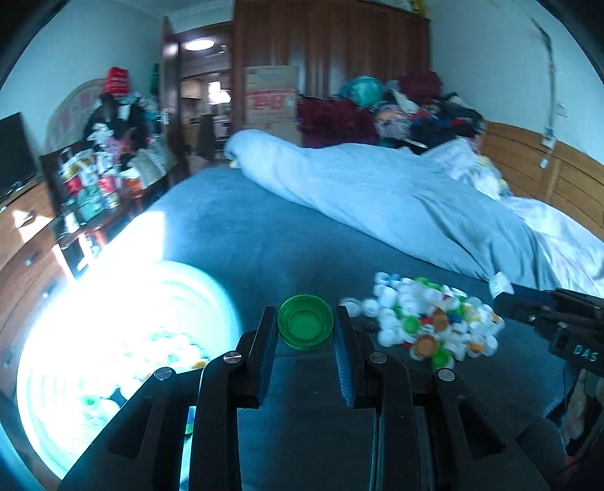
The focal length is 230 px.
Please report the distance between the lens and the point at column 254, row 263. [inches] I'd say 20.1 in.
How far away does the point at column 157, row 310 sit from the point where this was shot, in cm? It's about 31.6 cm away.
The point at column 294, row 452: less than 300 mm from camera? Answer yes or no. Yes
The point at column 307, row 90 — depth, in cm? Roughly 168.0 cm from the viewpoint.
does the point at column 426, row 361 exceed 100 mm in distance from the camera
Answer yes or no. Yes
